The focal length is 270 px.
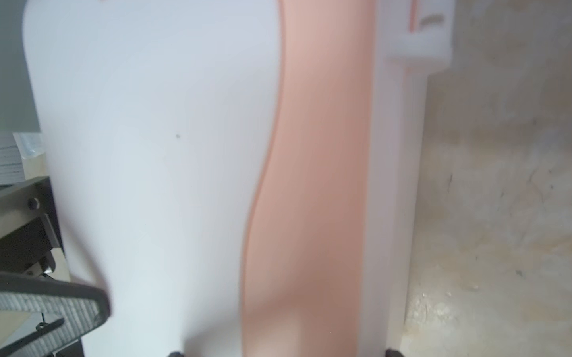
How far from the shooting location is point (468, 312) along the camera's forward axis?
176 mm

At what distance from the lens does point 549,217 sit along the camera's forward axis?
0.15 meters

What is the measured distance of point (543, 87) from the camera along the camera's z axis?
0.15 metres

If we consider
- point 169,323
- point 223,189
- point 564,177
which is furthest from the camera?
point 564,177

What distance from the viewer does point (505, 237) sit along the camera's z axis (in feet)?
0.53

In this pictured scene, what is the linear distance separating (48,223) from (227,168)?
0.17 m

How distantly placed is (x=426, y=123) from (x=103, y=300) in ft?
0.66

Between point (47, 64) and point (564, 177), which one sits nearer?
point (47, 64)

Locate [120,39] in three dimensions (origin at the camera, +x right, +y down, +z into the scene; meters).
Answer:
(-0.046, -0.036, 0.078)

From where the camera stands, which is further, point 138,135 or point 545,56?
point 545,56

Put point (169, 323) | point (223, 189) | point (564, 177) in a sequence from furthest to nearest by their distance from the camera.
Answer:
point (564, 177), point (169, 323), point (223, 189)

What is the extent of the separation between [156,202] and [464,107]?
178 millimetres

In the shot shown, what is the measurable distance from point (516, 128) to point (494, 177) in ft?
0.09

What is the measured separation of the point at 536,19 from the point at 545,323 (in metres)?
0.16

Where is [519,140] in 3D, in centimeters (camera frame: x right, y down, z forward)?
(13.4, -2.0, 15.5)

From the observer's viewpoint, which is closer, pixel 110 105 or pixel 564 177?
pixel 110 105

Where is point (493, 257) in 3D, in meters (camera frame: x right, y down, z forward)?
(0.132, 0.047, 0.166)

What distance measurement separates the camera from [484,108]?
6.36 inches

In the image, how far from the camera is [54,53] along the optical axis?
97mm

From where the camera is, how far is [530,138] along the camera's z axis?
0.499ft

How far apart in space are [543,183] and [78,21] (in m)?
0.23

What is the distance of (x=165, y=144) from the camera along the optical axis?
0.242ft

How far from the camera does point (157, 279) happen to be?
9.1cm
